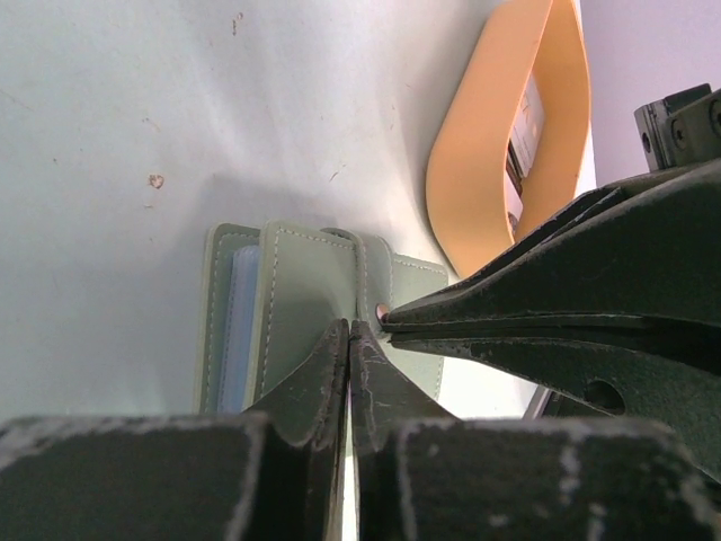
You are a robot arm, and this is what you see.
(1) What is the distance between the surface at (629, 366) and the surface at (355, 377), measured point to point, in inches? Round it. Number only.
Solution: 2
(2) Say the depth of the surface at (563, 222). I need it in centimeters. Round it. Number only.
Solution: 14
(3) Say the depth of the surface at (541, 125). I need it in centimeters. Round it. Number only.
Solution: 34
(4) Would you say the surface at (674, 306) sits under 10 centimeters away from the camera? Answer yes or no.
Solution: Yes
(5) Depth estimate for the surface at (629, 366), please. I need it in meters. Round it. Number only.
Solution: 0.09
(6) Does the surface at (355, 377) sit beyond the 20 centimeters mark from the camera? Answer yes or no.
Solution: No
